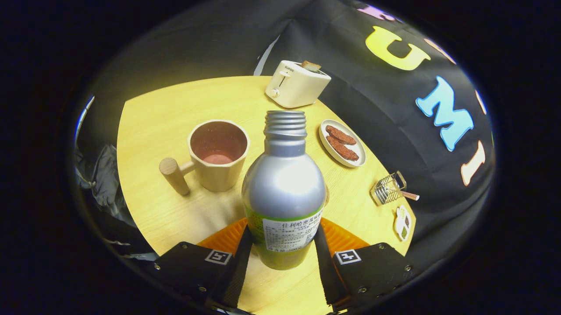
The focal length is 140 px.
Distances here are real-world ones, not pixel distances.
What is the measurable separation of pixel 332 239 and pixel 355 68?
77.1cm

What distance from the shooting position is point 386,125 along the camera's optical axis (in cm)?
51.7

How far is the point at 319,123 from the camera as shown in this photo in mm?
474

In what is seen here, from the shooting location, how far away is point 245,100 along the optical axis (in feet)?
1.339

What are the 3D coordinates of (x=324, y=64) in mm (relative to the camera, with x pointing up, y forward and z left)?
(605, 565, -214)

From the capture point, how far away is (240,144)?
0.195 m

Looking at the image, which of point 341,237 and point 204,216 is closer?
point 341,237

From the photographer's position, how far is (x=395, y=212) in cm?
37.1

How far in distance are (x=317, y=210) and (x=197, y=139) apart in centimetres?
17.9

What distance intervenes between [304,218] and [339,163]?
32.9 cm

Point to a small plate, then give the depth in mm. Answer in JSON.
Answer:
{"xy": [357, 161], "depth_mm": 404}

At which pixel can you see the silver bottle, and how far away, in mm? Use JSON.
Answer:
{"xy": [284, 183], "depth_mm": 82}

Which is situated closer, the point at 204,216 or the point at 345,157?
the point at 204,216

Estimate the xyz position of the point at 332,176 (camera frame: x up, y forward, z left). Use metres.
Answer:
(-0.038, 0.343, -0.122)

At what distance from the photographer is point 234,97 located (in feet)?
1.315

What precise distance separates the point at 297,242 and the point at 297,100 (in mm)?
449

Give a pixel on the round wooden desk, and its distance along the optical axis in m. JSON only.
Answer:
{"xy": [175, 105], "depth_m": 0.300}

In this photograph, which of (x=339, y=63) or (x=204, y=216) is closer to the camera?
(x=204, y=216)

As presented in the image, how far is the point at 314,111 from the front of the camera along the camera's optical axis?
521 millimetres

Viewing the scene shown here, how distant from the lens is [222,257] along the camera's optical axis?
0.063 meters

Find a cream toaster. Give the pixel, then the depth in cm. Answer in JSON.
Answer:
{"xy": [296, 84], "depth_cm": 36.2}

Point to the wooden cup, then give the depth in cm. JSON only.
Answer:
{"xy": [218, 153], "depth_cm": 23.7}
